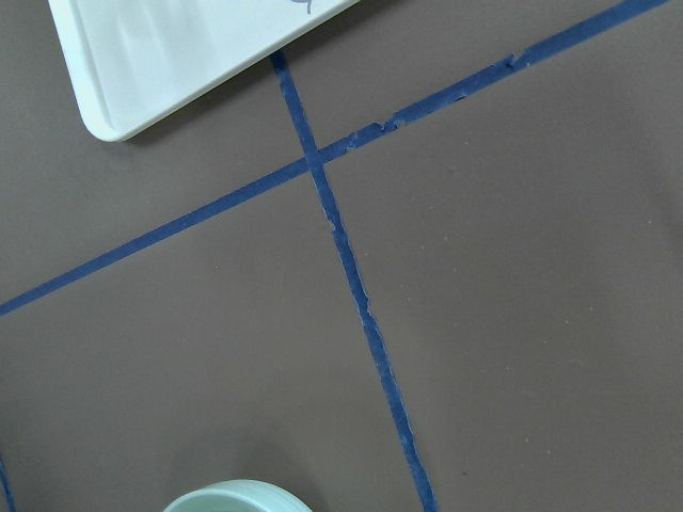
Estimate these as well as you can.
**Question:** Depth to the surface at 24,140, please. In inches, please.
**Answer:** 17 inches

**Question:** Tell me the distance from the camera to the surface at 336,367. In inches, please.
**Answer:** 13 inches

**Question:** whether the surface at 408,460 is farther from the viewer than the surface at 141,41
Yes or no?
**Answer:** No

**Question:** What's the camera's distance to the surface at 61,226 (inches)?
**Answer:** 16 inches

